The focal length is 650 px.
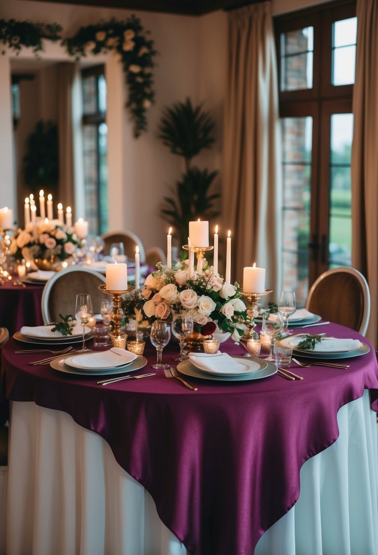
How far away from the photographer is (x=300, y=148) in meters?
5.82

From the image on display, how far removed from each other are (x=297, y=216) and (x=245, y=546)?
4.13 m

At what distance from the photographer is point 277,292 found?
6.11 meters

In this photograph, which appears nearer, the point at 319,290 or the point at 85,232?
the point at 319,290

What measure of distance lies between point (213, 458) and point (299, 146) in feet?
13.6

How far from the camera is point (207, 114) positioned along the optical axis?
6.72 metres

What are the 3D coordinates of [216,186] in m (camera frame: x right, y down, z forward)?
(0.29, -0.97, 6.89)

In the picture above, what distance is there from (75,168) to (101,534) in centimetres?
690

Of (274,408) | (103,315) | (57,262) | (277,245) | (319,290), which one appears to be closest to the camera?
(274,408)

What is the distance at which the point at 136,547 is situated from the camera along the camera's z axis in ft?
7.58

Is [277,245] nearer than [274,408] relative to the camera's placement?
No

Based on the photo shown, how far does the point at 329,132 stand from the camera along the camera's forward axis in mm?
5441

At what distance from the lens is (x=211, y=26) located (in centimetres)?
669

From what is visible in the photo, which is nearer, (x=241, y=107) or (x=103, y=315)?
(x=103, y=315)

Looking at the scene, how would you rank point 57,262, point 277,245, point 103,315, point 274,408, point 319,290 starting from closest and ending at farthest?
1. point 274,408
2. point 103,315
3. point 319,290
4. point 57,262
5. point 277,245

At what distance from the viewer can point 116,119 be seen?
22.1 ft

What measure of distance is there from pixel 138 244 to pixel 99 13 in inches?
95.8

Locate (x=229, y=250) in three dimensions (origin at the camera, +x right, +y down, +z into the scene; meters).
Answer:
(0.17, -0.11, 2.67)

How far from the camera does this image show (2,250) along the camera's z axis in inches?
165

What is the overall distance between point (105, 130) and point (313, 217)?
3672mm

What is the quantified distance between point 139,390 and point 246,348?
0.67 m

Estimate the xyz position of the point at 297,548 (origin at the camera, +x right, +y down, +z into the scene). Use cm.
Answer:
(40, 101, 240)

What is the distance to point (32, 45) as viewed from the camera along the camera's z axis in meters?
6.16
